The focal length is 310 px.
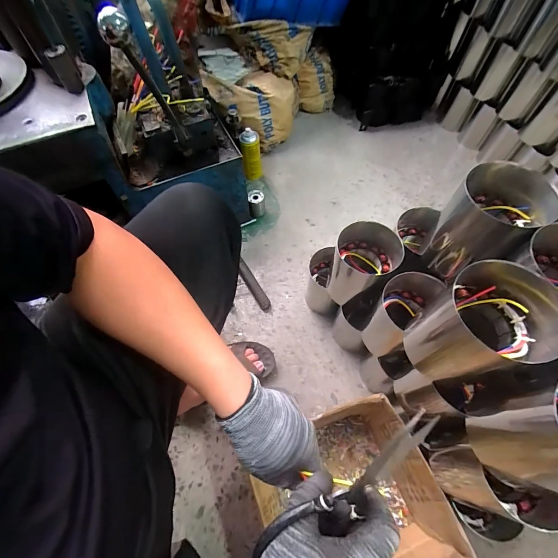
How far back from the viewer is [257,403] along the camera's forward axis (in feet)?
1.070

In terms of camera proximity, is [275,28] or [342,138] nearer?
[275,28]

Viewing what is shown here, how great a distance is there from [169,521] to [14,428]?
25.4cm

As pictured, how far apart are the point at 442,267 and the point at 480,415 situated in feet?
0.796

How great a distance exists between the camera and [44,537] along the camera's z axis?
21.0 cm

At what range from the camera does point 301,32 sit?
101.6cm

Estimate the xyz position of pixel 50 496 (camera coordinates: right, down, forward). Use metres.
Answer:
(-0.167, 0.158, 0.219)

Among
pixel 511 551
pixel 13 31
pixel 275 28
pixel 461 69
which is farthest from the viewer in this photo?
pixel 461 69

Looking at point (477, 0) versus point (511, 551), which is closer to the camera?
point (511, 551)

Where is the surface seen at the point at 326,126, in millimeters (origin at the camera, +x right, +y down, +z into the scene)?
(193, -623, 1243)

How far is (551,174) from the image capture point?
0.933m

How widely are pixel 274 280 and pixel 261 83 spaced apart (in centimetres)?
68.7

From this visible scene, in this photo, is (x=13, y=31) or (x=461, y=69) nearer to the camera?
(x=13, y=31)

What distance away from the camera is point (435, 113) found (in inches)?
49.84

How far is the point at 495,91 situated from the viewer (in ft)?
3.367

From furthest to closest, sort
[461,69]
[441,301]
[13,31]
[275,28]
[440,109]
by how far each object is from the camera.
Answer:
[440,109] → [461,69] → [275,28] → [13,31] → [441,301]

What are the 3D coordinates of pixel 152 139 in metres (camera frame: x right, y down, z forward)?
(-0.292, -0.322, 0.685)

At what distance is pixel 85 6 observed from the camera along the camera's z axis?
0.848m

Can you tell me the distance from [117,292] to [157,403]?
0.597 ft

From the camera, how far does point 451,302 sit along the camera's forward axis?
0.389 meters

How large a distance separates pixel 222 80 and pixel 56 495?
46.55 inches

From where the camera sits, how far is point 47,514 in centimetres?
21.4

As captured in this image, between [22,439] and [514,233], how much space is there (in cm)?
56.8
